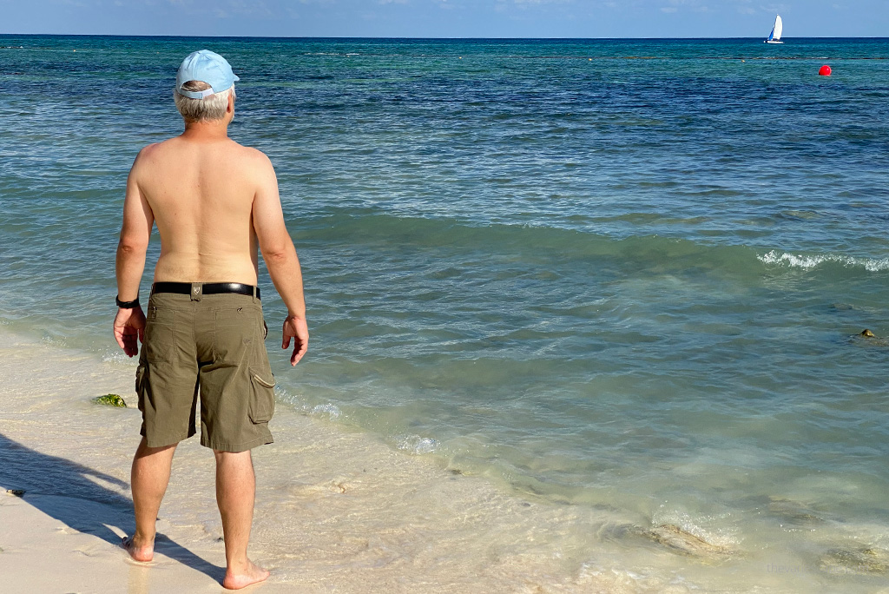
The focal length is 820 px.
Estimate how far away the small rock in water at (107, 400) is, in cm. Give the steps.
Edges: (93, 399), (126, 405)
Physical span ≈ 20.7 cm
Span in pixels = √((126 − 93)² + (405 − 399)²) = 34 px
Depth = focal length × physical span / span in pixels = 820 × 20.7 / 34 = 499.2 cm
